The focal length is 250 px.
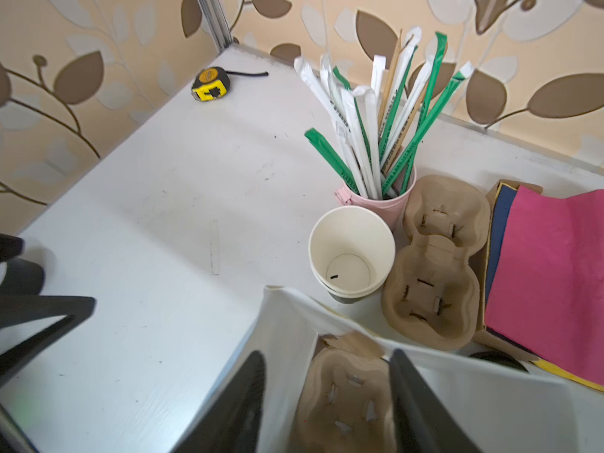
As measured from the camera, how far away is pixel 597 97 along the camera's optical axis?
0.34 meters

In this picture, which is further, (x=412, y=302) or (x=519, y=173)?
(x=519, y=173)

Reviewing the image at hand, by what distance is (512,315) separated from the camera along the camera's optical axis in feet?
0.88

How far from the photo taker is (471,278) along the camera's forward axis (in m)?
0.28

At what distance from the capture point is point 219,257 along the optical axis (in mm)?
410

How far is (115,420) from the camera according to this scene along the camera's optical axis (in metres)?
0.33

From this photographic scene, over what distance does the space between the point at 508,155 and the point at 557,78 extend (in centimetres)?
11.8

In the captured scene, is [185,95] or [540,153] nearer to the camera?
[540,153]

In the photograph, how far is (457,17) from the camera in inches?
14.49

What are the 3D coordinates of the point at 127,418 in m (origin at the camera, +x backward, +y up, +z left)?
(-0.332, -0.217, 0.210)

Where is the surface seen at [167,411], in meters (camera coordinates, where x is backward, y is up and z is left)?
(-0.329, -0.210, 0.162)

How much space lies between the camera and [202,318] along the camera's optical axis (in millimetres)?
372

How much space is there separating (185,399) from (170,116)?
51.0 cm

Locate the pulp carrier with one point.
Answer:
(343, 396)

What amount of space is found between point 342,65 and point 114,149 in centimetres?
50.3

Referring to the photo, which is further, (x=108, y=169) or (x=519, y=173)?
(x=108, y=169)

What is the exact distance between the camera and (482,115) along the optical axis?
1.470ft

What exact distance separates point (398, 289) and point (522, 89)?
0.38 metres
